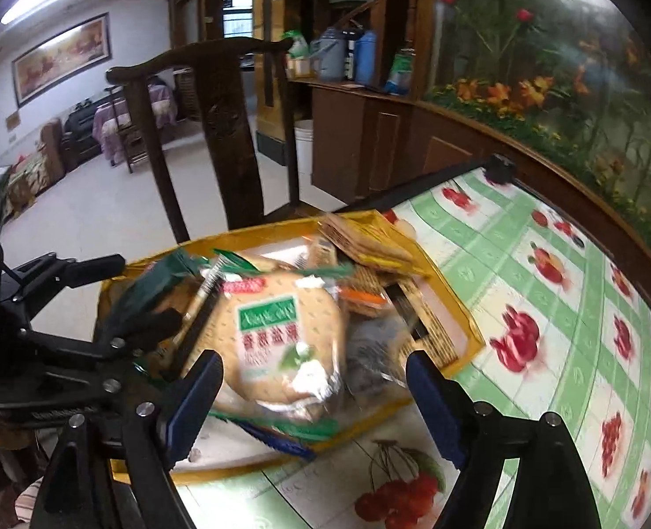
Quick one: the green packet at <149, 285> nearer the lens than the tray at <471, 328>? Yes or no?
Yes
Quick one: the round cracker pack at <281, 339> nearer the lens than pixel <179, 212>? Yes or no?
Yes
Quick one: pixel <357, 446> nearer the lens than pixel <120, 233>? Yes or no?
Yes
Quick one: pixel <257, 364> nearer the lens than pixel <449, 159>? Yes or no?
Yes
Estimate the camera's range to pixel <363, 115>. Use mm. Answer in a sentence.
Pixel <363, 115> sits 1205 millimeters from the camera.
Please tell me the depth of pixel <385, 103> as seen from the camera. Use mm. Answer in a sentence.
The estimated depth of pixel <385, 103> from the camera is 1150 millimeters.
Find the distance between the green packet at <149, 285> and the tray at <471, 328>. Use mm. Answer in a sentence.
The green packet at <149, 285> and the tray at <471, 328> are 240 millimeters apart.
